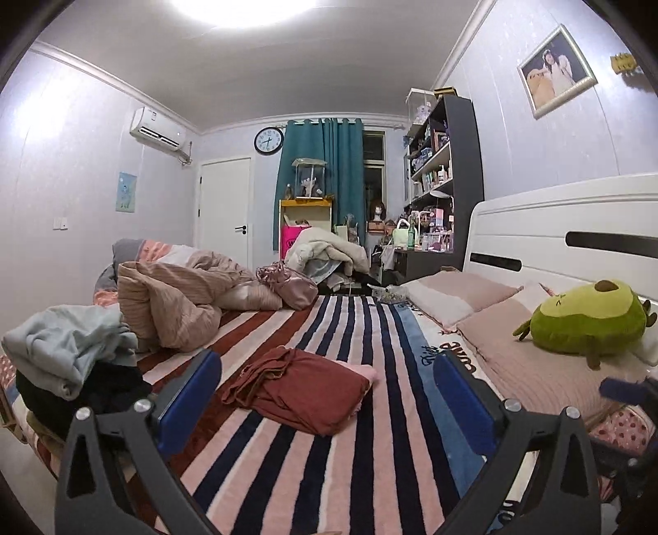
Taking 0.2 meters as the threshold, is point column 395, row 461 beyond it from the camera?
yep
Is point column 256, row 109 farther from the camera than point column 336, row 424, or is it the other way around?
point column 256, row 109
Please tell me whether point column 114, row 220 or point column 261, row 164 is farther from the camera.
point column 261, row 164
